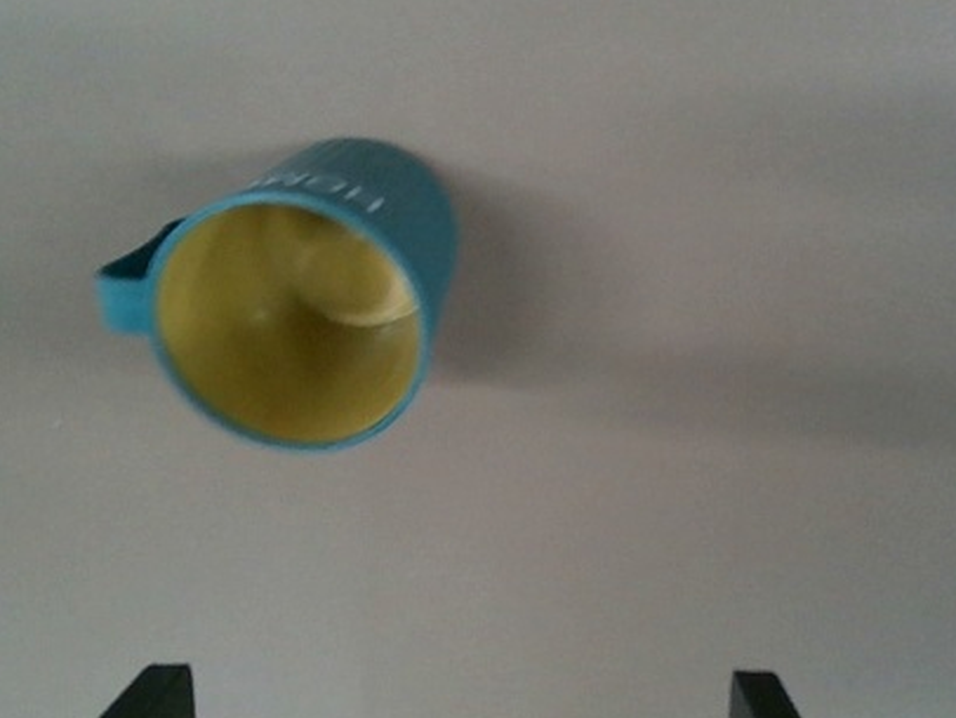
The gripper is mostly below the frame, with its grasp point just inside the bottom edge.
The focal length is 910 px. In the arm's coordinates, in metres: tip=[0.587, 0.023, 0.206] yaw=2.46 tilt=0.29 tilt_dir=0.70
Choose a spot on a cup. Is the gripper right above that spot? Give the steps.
Cup: at (300, 295)
Where the gripper would land: (528, 298)
Error right in the picture ≈ -0.091 m
Error up in the picture ≈ 0.001 m
Picture right, in the arm's axes = (cos(yaw), sin(yaw)) = (cos(2.46), sin(2.46)) = (-0.777, 0.630)
Picture up, in the arm's axes = (-sin(yaw), cos(yaw)) = (-0.630, -0.777)
Move = error right × picture right + error up × picture up = -0.091 × (-0.777, 0.630) + 0.001 × (-0.630, -0.777) = (0.070, -0.058) m
New position = tip + move = (0.587, 0.023) + (0.070, -0.058) = (0.657, -0.035) m
Length of the move = √(0.070² + (-0.058)²) = 0.091 m
Lined up (within 0.02 m)? 0.091 ≥ 0.02, so no
